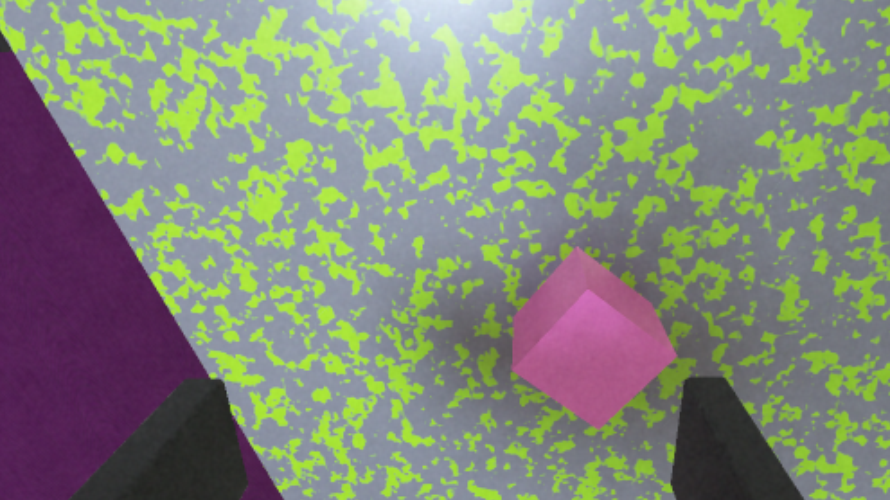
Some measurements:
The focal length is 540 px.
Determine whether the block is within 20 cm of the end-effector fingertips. Yes.
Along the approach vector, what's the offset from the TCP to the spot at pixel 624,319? That'd be 7.6 cm.
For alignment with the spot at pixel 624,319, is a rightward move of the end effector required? Yes.
